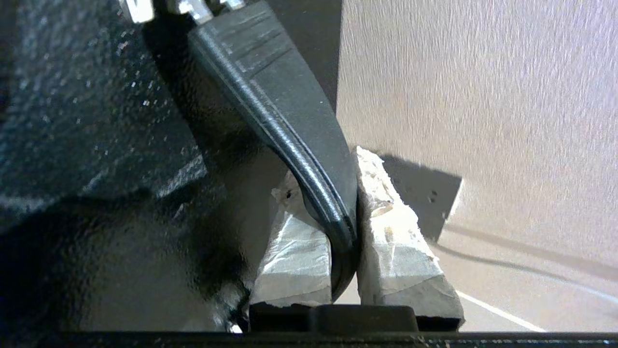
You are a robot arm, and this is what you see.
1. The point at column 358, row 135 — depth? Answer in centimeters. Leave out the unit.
30.5
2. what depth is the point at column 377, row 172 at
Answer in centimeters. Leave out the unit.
10.7
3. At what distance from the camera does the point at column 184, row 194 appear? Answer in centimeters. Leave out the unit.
9.3
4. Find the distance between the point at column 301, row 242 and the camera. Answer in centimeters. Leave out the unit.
8.4
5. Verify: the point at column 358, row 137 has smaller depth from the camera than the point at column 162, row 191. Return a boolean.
false
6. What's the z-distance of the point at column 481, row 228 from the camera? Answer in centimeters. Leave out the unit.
32.8
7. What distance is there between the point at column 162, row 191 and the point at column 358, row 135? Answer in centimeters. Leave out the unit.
24.0
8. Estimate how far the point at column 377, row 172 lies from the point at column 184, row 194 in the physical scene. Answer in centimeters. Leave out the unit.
6.3
